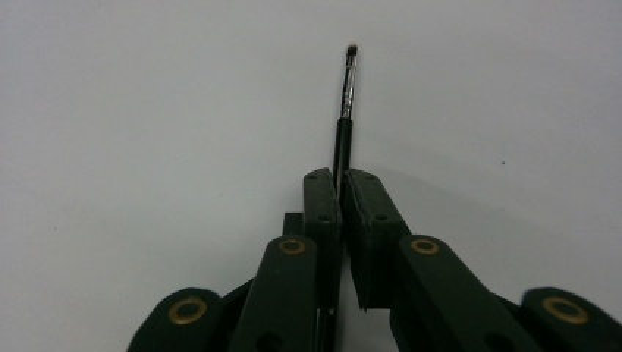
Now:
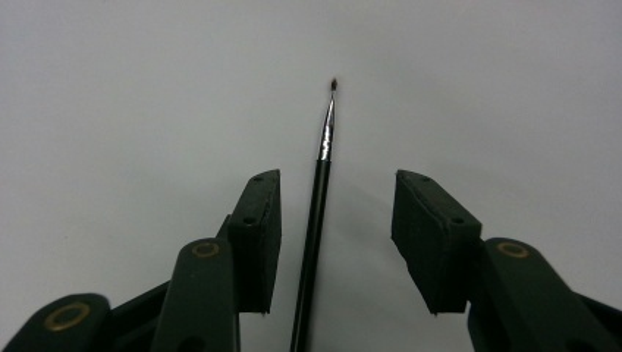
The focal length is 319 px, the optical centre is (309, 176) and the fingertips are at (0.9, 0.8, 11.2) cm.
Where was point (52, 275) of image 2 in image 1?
[37, 270]
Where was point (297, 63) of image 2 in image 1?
[312, 34]
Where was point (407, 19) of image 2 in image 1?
out of view
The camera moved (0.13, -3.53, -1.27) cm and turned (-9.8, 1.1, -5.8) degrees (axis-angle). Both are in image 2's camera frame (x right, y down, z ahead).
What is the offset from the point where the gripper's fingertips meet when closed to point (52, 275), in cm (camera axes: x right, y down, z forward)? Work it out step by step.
In image 1: (37, 270)
Lens distortion: small
Corrected for the turn = (37, 270) rotated by (9.8, -1.1, 5.8) degrees = (29, 187)
Parallax in y = 187 - 275 = -88 px
Pixels from centre = 187 - 176 = 11 px
Depth = (focal length × move down - pixels from centre × move ahead) / parallax = (319 × (-3.53) - 11 × (-1.27)) / (-88) = (-1126.07 - (-13.97)) / (-88) = -1112.1 / (-88) = 12.6 cm
Right of the camera ≈ -10.3 cm
Down from the camera ≈ 4.0 cm
Offset = (right, down, depth) - fingertips = (-10.3, 4.0, 12.6) - (0.9, 0.8, 11.2) = (-11.2, 3.2, 1.4) cm
If I closed now, would that point be between the fingertips? no
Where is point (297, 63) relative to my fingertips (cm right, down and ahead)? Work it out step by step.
In image 1: (312, 34)
Lens distortion: small
Corrected for the turn = (312, 34) rotated by (9.8, -1.1, 5.8) degrees = (325, -36)
Parallax in y = -36 - 63 = -99 px
Pixels from centre = -36 - 176 = -212 px
Depth = (focal length × move down - pixels from centre × move ahead) / parallax = (319 × (-3.53) - (-212) × (-1.27)) / (-99) = (-1126.07 - 269.24) / (-99) = -1395.31 / (-99) = 14.1 cm
Right of the camera = (x - centre x) × depth / focal length = (297 - 309) × 14.1 / 319 = -0.5 cm
Down from the camera = (y - centre y) × depth / focal length = (63 - 176) × 14.1 / 319 = -5.0 cm
Offset = (right, down, depth) - fingertips = (-0.5, -5.0, 14.1) - (0.9, 0.8, 11.2) = (-1.4, -5.8, 2.9) cm
If I closed now, would that point be between the fingertips? no
